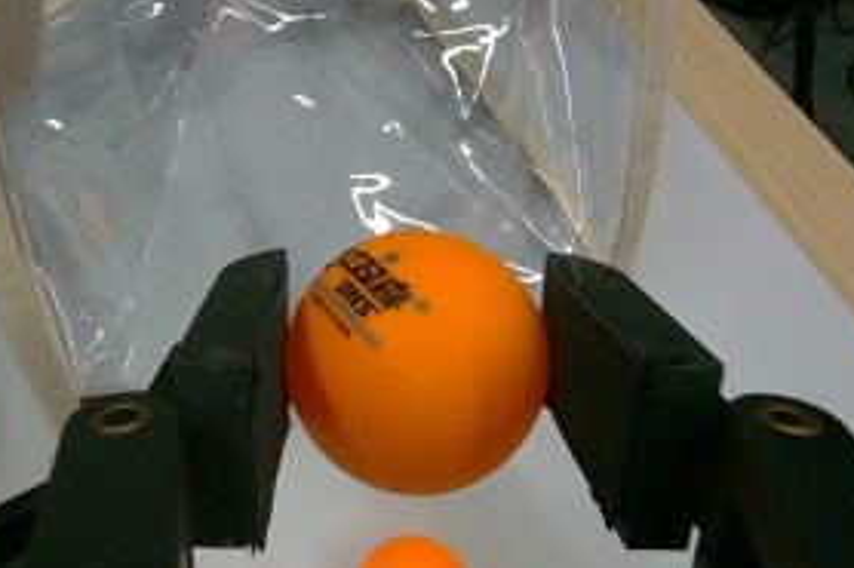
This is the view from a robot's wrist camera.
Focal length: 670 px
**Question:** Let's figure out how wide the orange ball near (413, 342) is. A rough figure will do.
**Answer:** Just about 3 cm.

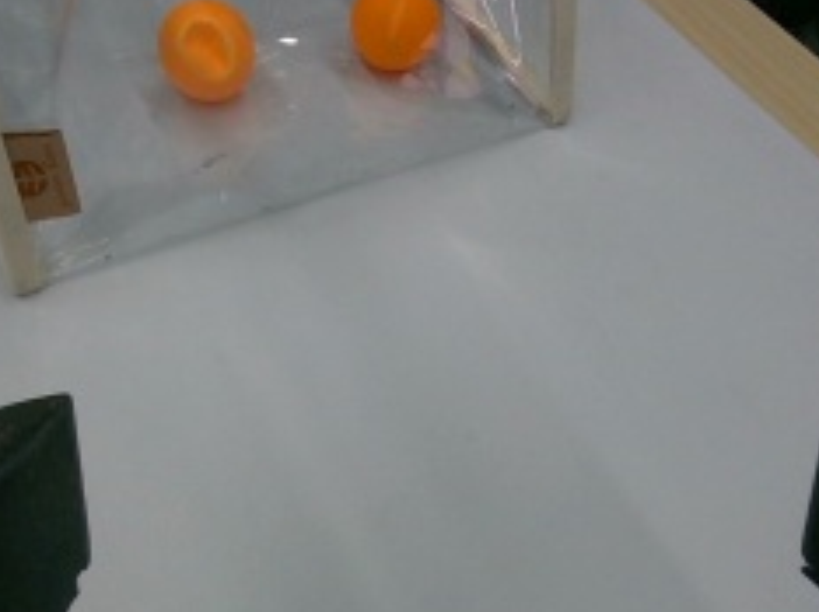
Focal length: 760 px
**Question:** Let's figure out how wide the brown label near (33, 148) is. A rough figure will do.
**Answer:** Just about 2 cm.

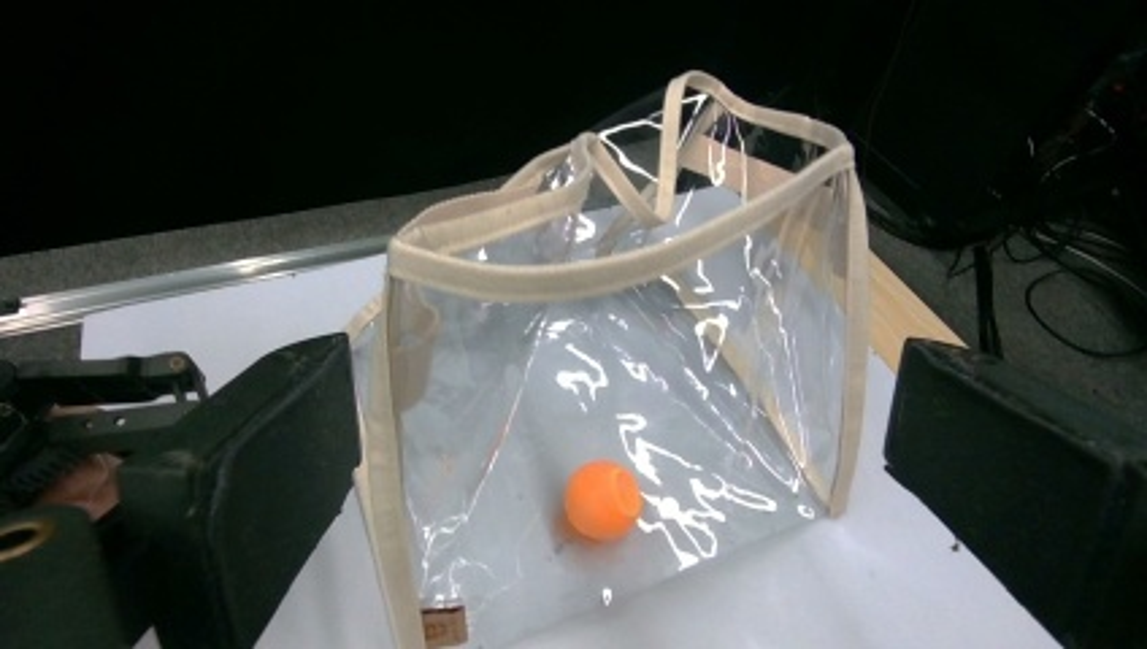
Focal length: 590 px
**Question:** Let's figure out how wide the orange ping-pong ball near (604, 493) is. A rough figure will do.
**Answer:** Just about 4 cm.

